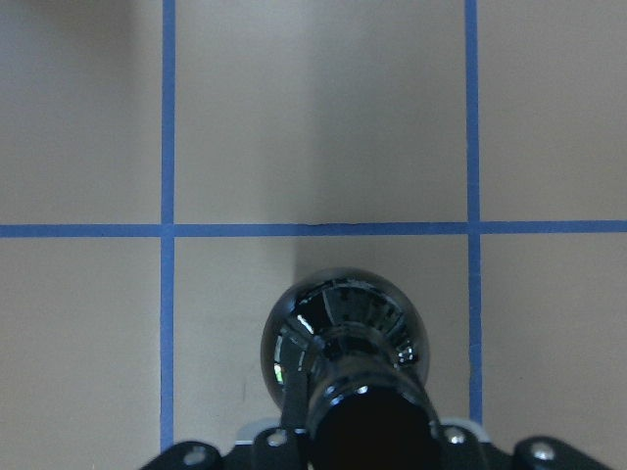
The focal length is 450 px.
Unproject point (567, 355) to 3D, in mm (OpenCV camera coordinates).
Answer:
(199, 97, 360)

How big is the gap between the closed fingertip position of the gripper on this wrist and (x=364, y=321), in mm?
28

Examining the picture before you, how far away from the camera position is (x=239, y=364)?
0.351 metres

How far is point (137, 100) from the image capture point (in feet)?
1.160

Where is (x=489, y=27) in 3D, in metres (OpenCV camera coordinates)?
(0.138, -0.166, 0.364)

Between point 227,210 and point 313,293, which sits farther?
point 227,210

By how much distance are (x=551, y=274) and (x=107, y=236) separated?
1.150ft

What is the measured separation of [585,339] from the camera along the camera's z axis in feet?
1.185

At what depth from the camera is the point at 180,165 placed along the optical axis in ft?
1.159

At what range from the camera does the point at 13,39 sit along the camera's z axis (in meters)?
0.351

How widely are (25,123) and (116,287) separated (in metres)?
0.145

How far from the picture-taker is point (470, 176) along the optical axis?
0.361 m

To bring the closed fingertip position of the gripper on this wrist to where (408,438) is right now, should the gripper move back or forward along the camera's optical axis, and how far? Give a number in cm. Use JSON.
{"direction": "back", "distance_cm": 5.2}

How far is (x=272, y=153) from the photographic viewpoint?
35.6cm

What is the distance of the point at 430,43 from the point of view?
36.2 centimetres

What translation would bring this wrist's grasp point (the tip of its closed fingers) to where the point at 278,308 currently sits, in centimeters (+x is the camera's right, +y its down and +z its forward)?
(-2.9, -2.6, 3.4)

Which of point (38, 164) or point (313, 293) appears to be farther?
point (38, 164)

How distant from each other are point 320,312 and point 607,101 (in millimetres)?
332

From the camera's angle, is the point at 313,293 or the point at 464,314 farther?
the point at 464,314

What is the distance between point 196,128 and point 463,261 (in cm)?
23.5

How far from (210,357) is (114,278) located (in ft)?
0.315

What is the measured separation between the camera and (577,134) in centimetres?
36.5

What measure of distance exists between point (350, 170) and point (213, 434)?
23.1cm

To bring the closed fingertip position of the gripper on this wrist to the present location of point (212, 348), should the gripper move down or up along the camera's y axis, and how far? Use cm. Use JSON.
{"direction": "down", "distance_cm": 3.0}

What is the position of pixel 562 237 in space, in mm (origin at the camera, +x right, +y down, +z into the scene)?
(196, 3, 362)
